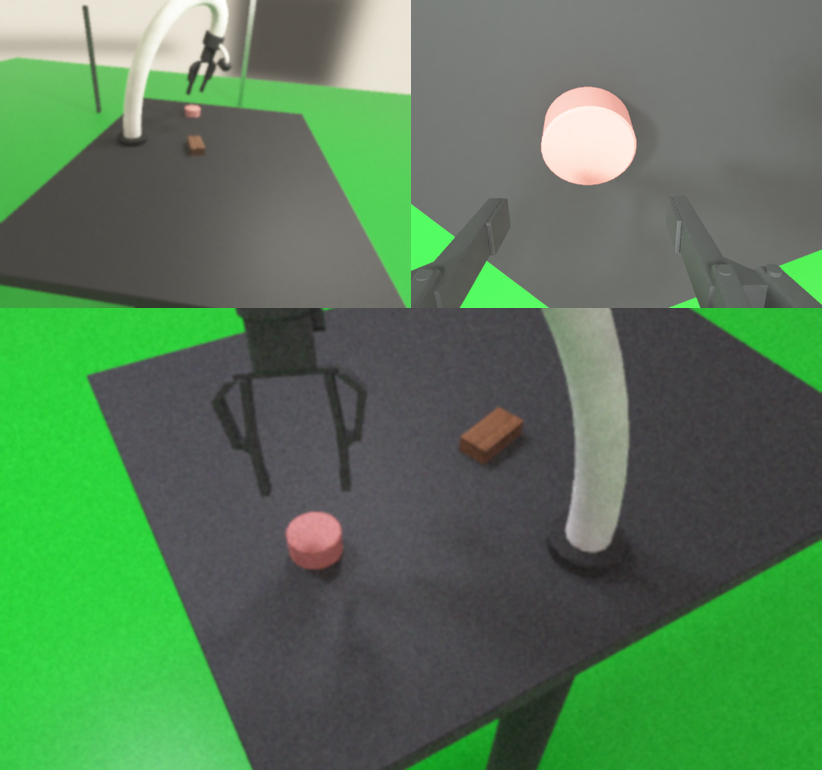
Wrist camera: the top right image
Depth difference? the surface at (684, 282) vs. the surface at (465, 4). Use cm.

About 17.6 cm.

How far apart are the surface at (465, 4) and the cylinder located at (588, 136) in real space, point to point? Use cm.

About 9.9 cm.

Work out which of the surface at (430, 157) and the cylinder located at (588, 136) is closer to the camera.

The cylinder located at (588, 136).

Of the two, the surface at (420, 59) and the surface at (746, 229), which is closest to the camera?

The surface at (420, 59).

What depth would a depth sensor at the camera report for the surface at (820, 173)? Use cm.

About 28.2 cm.

How much is the distance from the surface at (746, 229) to the surface at (820, 173)? Use cm.

About 8.3 cm.

Could you check if the surface at (785, 41) is closer to the camera than 30 cm? Answer yes or no.

Yes.

